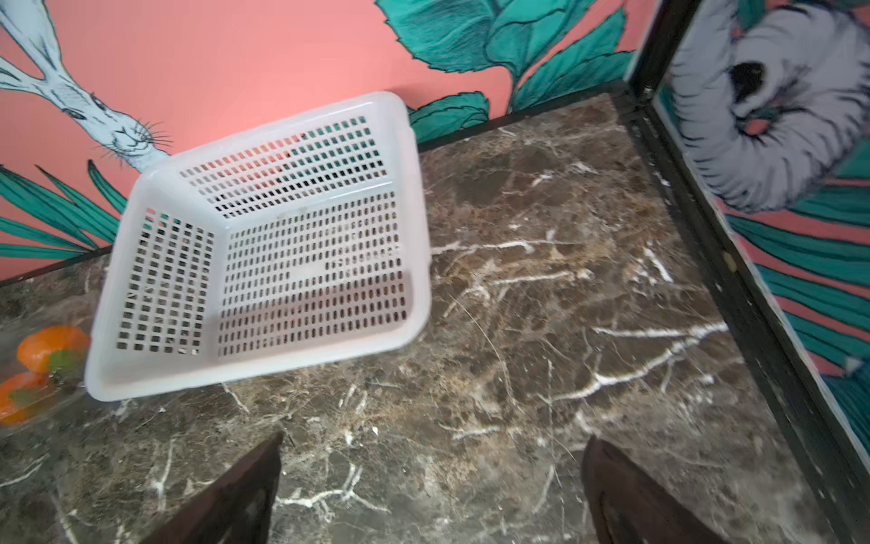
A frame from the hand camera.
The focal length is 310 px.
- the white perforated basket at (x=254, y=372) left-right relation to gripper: left
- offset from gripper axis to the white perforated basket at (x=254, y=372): left by 153 mm; down by 96 mm
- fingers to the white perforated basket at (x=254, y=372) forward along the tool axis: 138 mm
